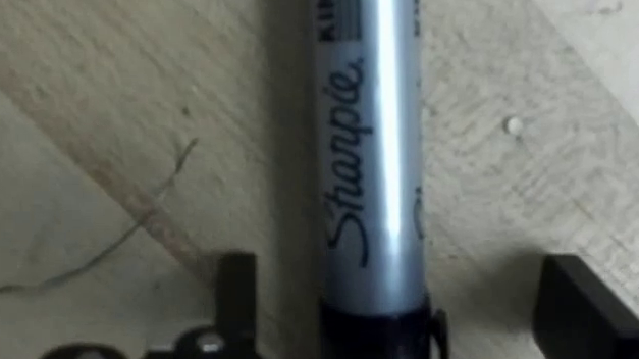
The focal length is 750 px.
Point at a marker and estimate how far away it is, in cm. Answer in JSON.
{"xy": [381, 323], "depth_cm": 14.7}
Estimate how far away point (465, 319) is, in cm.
17.2
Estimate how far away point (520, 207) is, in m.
0.166
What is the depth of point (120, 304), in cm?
16.7
